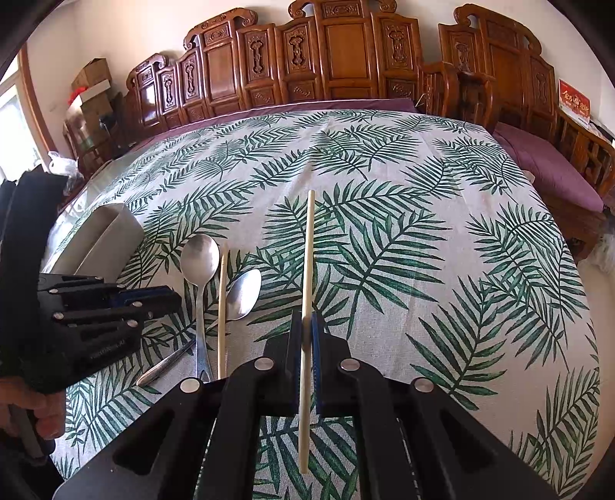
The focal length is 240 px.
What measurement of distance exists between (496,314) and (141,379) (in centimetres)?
28.9

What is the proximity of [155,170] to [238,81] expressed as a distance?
0.958m

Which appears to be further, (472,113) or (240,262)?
(472,113)

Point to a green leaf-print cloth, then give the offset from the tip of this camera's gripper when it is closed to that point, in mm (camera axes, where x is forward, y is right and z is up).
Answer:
(423, 230), offset (69, 106, 63)

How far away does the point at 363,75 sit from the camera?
0.829 meters

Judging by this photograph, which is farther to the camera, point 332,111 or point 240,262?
point 332,111

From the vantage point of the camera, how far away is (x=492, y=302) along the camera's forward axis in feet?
0.465

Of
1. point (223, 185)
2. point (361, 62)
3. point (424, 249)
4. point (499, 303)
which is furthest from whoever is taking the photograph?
point (361, 62)

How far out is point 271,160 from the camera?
0.328m

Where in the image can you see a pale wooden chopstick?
(308, 269)

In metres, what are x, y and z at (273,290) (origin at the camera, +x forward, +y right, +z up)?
(0.183, -0.025, -0.024)

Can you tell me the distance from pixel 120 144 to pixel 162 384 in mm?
2031

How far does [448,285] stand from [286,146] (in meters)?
0.318

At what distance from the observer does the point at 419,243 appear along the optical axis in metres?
0.190

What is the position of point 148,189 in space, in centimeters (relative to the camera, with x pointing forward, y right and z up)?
(36.5, -30.1, 13.3)

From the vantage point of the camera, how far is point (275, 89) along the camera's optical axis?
97.9cm

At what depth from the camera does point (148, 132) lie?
1.321 meters

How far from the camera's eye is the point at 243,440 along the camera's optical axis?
0.044m

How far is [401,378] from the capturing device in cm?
12.6
